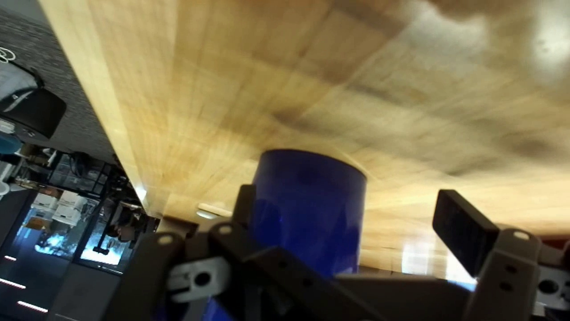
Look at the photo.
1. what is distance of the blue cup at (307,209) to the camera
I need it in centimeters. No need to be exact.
16 centimetres
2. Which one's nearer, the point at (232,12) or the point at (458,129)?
the point at (232,12)
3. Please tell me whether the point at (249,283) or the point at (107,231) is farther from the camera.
the point at (107,231)
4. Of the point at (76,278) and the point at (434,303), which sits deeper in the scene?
the point at (76,278)
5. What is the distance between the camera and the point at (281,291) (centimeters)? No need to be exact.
8 centimetres
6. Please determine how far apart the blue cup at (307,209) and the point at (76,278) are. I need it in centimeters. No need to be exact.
544 centimetres
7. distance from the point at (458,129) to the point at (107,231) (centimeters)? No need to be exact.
516 centimetres
